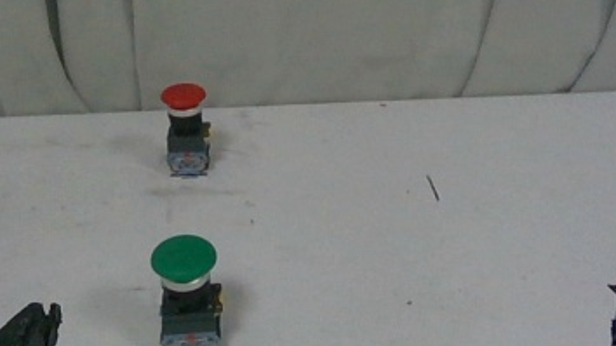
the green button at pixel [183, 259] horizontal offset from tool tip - 0.050 metres left
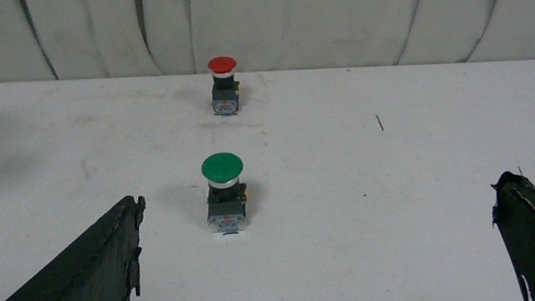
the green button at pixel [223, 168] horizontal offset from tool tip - 0.050 metres left
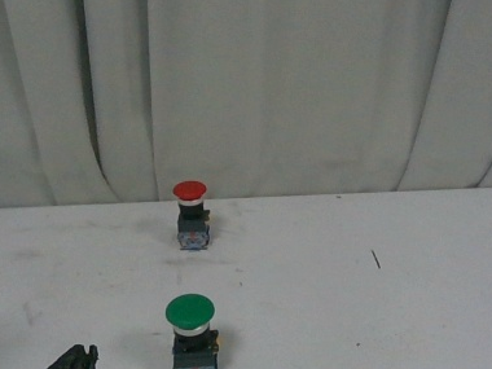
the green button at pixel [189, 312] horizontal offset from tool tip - 0.050 metres left
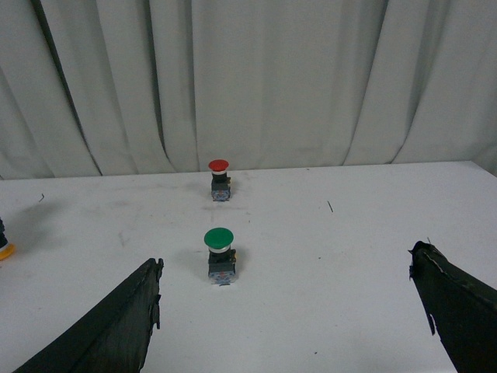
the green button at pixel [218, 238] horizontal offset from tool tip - 0.050 metres left
